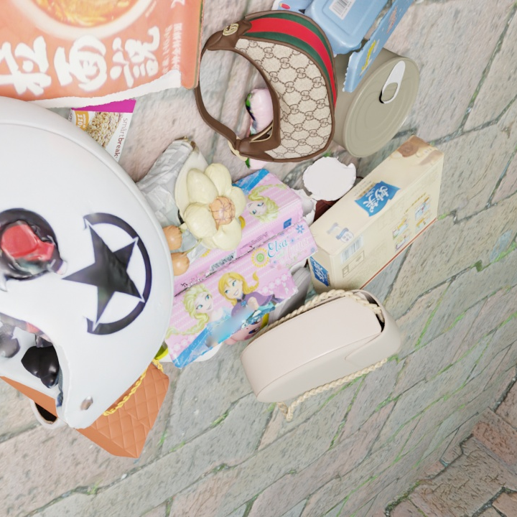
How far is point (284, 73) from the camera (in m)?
0.63
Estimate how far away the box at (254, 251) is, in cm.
74.4
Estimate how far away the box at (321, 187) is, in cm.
87.3
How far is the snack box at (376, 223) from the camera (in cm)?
88.3
